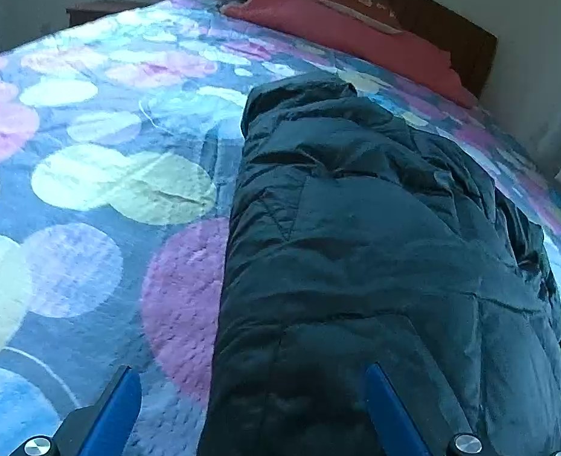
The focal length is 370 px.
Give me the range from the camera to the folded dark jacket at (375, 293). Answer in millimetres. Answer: Its depth is about 145 millimeters.
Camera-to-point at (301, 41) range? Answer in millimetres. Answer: Close to 1109 millimeters.
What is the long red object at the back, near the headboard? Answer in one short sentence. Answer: It looks like a red pillow or cushion.
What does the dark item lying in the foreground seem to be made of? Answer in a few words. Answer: Smooth, slightly shiny synthetic fabric
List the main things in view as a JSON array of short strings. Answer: ["dark jacket", "bed with a multicoloured spotted cover", "red pillow", "wooden headboard", "gripper fingers"]
